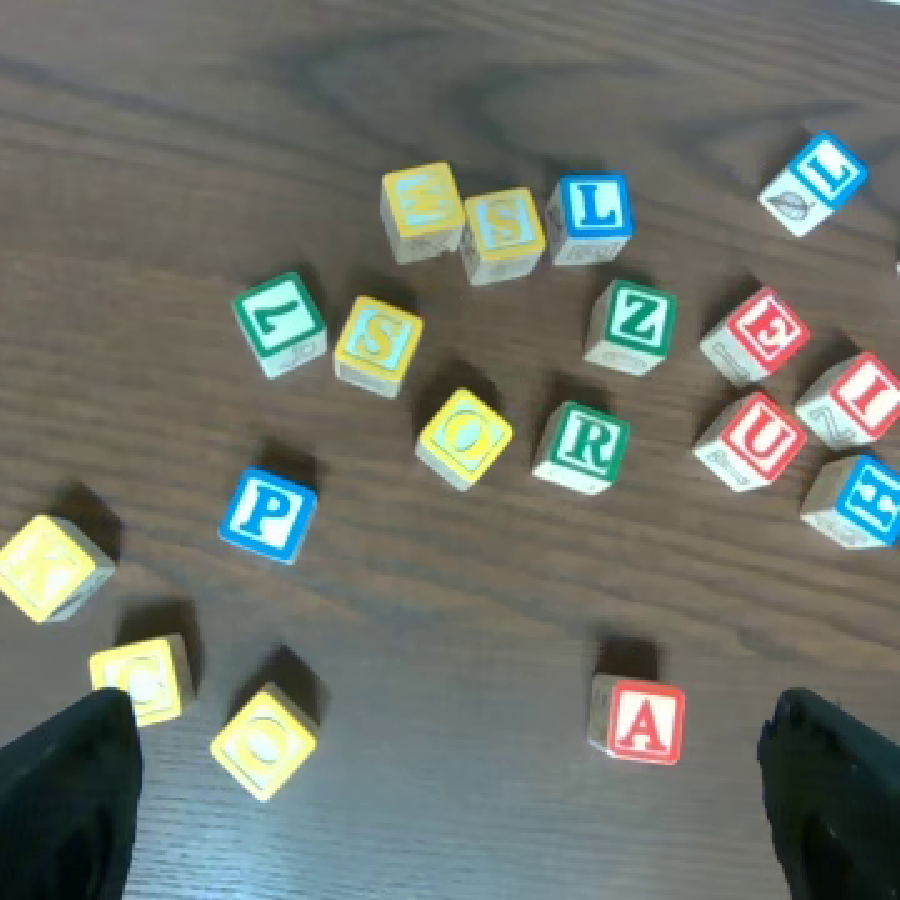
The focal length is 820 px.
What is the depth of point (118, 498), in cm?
34.5
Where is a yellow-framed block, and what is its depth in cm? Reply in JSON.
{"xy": [143, 666], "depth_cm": 30.5}
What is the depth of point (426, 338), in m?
0.372
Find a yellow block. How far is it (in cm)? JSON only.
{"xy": [266, 741], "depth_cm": 30.6}
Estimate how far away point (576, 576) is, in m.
0.361
